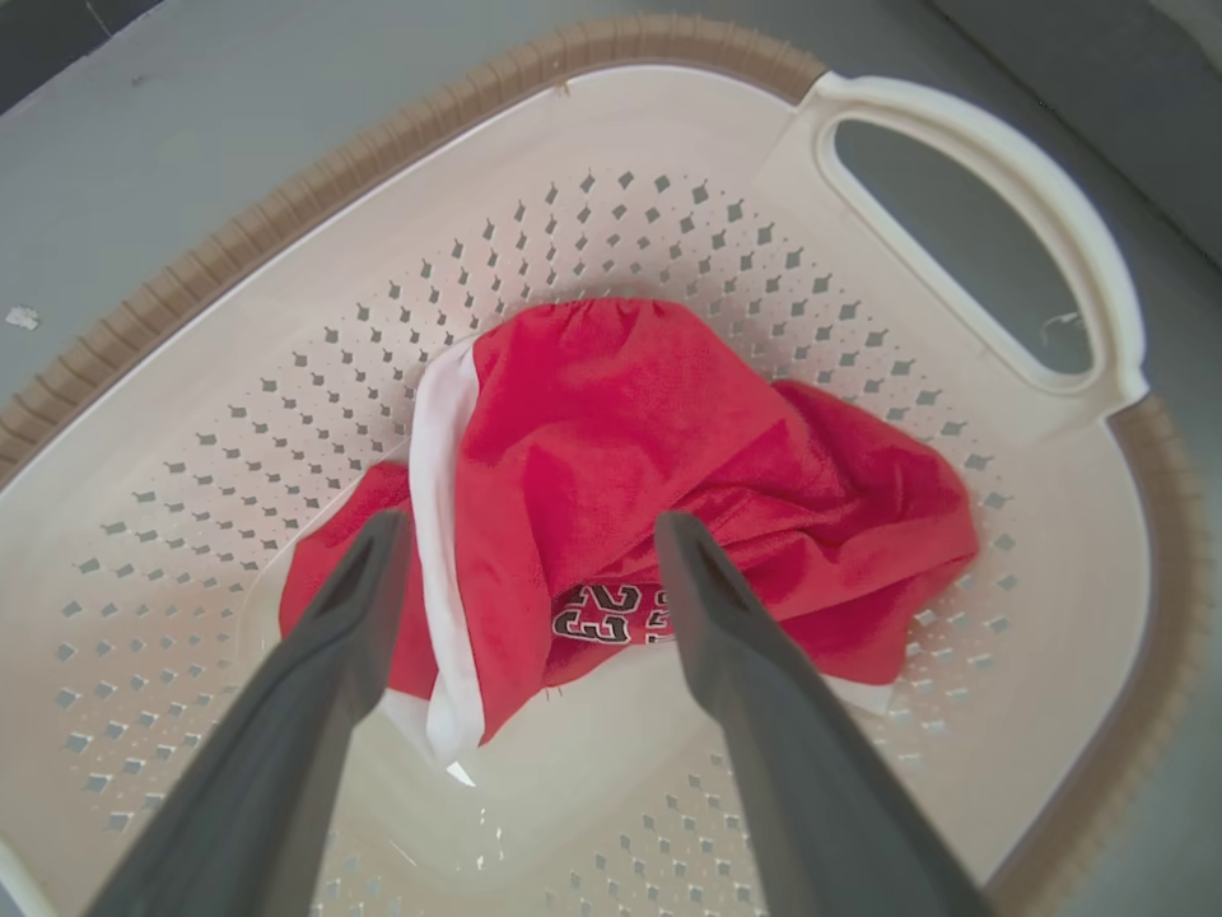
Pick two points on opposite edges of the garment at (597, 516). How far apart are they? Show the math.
Actual size ≈ 25.4 cm
Edge pixels: (291, 570), (938, 456)
Size in pixels = √((938 − 291)² + (570 − 456)²) = 657 px
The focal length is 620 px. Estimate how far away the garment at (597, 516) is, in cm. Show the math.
Distance = focal length × actual size / size in pixels = 620 × 25.4 / 657 = 24.0 cm
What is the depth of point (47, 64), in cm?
32.6
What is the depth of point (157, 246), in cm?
32.2
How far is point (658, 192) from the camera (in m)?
0.21
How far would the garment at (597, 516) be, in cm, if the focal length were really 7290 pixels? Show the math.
Distance = focal length × actual size / size in pixels = 7290 × 25.4 / 657 = 281.8 cm
